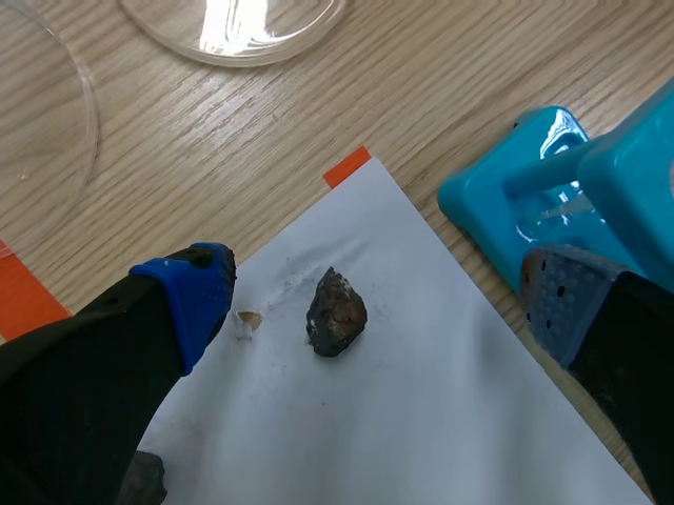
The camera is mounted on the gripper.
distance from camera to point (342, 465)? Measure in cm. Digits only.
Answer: 14.8
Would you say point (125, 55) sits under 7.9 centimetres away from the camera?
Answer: No.
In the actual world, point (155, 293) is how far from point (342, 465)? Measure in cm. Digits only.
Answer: 10.0
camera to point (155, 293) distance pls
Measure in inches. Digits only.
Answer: 3.4
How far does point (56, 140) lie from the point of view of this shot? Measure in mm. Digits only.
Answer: 137
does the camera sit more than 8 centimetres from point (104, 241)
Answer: Yes.
